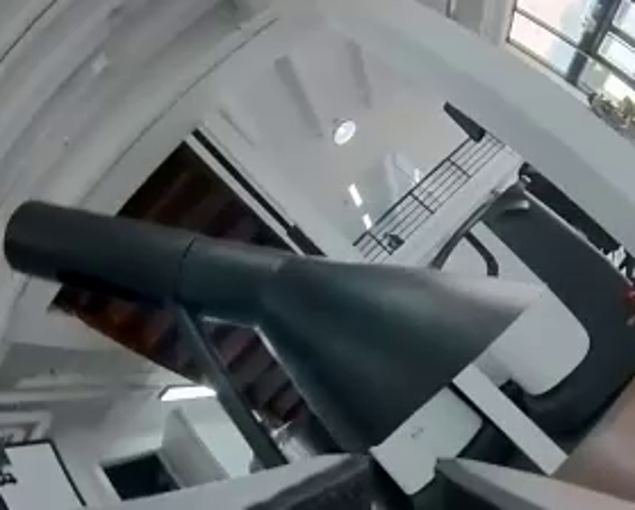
How far from the surface at 281,404 is the surface at 376,171?
a. 8.51m
b. 5.73m
c. 3.86m

b

how about the surface at 590,249, is it farther than 1.8m from the camera
a. No
b. Yes

a

What's the range from the camera to the surface at 392,162?
a. 7.53m
b. 4.21m

a

If you measured straight from the surface at 590,249 to the surface at 365,126 with a ruler, what would you get?
a. 30.15m
b. 3.06m
c. 6.56m
d. 14.06m

c

